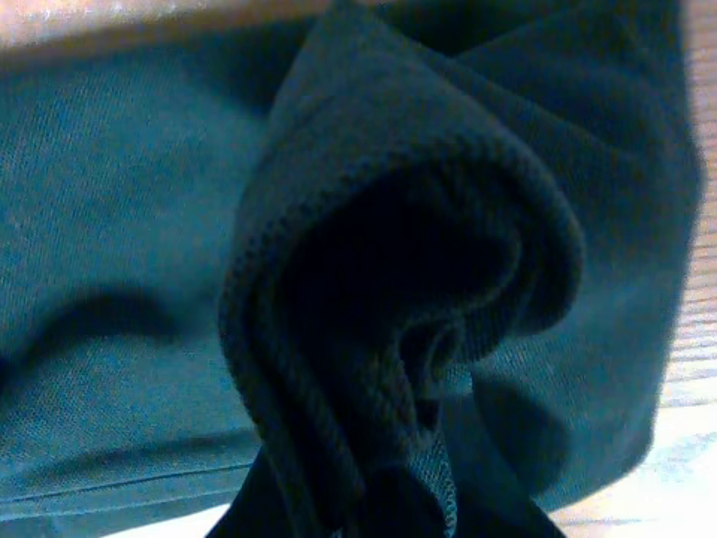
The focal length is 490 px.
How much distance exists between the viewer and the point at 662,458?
0.719 feet

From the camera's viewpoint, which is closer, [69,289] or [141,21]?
[141,21]

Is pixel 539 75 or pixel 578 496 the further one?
pixel 578 496

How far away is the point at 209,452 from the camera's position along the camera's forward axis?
0.522ft

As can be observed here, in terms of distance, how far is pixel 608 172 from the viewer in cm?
13.1

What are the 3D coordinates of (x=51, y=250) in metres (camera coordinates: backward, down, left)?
(-0.129, -0.005, 0.086)

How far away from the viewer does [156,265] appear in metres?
0.138

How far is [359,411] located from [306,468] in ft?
0.044

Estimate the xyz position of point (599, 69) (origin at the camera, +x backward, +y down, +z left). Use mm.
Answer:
(-127, -51, -61)

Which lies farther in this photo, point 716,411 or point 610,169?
point 716,411

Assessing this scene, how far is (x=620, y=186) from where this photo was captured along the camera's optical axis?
0.438ft

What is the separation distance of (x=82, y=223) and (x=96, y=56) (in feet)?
0.144

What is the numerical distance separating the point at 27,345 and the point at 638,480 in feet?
0.817

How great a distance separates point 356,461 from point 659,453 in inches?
7.95

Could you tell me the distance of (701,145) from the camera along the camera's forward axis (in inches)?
6.20

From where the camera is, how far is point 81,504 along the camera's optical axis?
0.155m

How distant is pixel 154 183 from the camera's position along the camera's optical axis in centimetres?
12.7

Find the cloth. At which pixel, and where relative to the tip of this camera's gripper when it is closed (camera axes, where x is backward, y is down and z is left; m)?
(72, 224), offset (-0.032, -0.047, 0.071)
